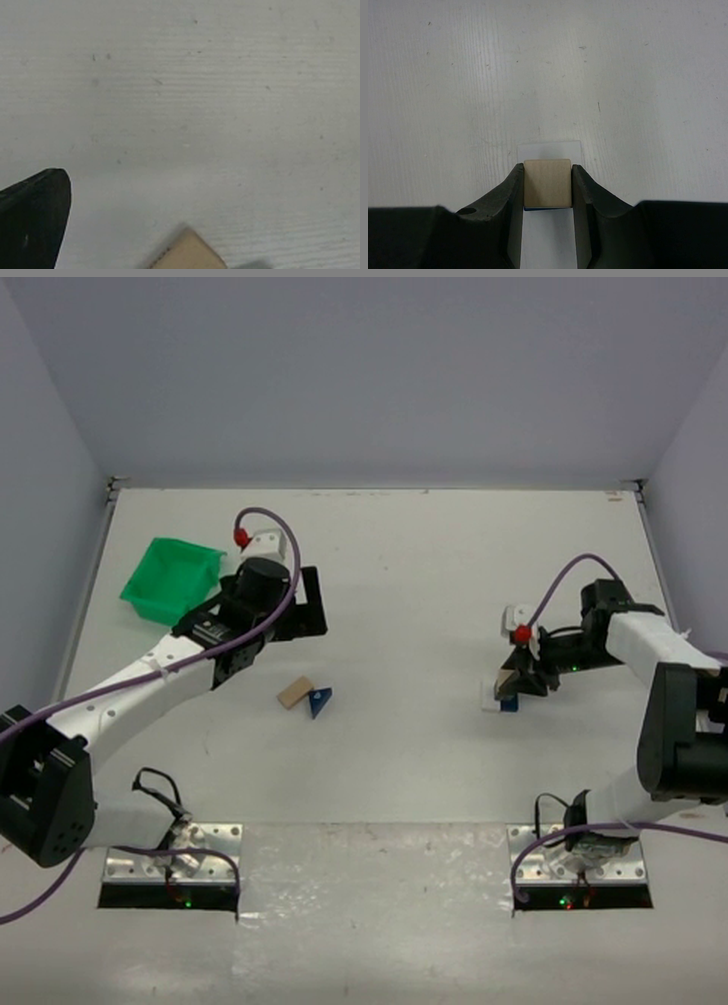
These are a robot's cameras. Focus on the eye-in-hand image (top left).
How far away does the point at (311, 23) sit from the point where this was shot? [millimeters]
294 mm

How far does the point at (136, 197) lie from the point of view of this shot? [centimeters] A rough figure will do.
29 cm

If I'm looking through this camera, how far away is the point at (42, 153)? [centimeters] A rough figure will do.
28 cm

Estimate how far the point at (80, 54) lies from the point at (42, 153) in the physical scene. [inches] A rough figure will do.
2 in

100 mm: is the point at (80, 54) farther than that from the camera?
Yes

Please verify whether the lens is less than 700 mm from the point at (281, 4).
Yes

